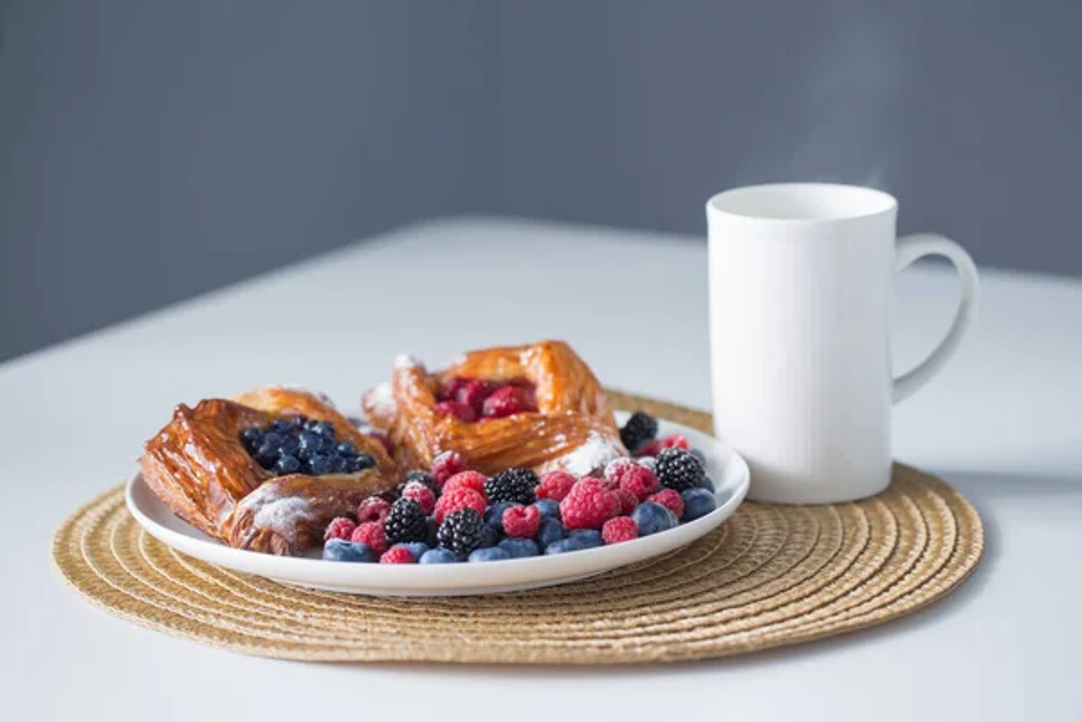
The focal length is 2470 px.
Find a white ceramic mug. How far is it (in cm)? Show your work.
Position in the image: (812, 333)
Opposite edges: (812, 502), (816, 185)
Apparent span = √((816 - 812)² + (502 - 185)²) = 317 px
Actual span ≈ 13.5 cm
Depth = focal length × actual span / apparent span = 2470 × 13.5 / 317 = 105.2 cm
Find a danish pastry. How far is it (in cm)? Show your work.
Position in the image: (500, 412)
Opposite edges: (361, 403), (612, 416)
Apparent span = √((612 - 361)² + (416 - 403)²) = 251 px
Actual span ≈ 10.9 cm
Depth = focal length × actual span / apparent span = 2470 × 10.9 / 251 = 107.3 cm
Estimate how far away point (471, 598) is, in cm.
94.0
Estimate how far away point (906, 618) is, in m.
0.929
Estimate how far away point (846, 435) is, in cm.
104.8
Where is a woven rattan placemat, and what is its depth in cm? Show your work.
Position in the image: (572, 618)
Opposite edges: (96, 603), (976, 560)
Apparent span = √((976 - 96)² + (603 - 560)²) = 881 px
Actual span ≈ 33.6 cm
Depth = focal length × actual span / apparent span = 2470 × 33.6 / 881 = 94.2 cm
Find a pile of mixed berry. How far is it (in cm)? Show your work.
Position in the image: (529, 506)
Opposite edges: (327, 538), (709, 481)
Apparent span = √((709 - 327)² + (538 - 481)²) = 386 px
Actual span ≈ 15.0 cm
Depth = focal length × actual span / apparent span = 2470 × 15.0 / 386 = 96.0 cm
